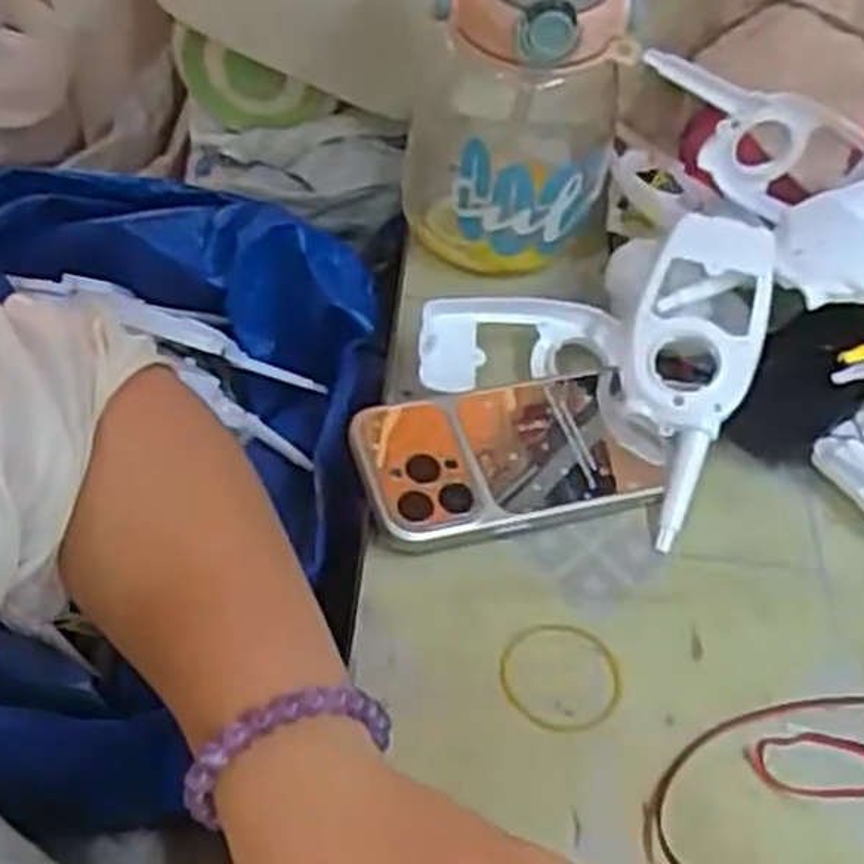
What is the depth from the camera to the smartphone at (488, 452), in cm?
48.4
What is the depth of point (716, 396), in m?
0.478
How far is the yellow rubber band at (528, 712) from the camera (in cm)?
42.0
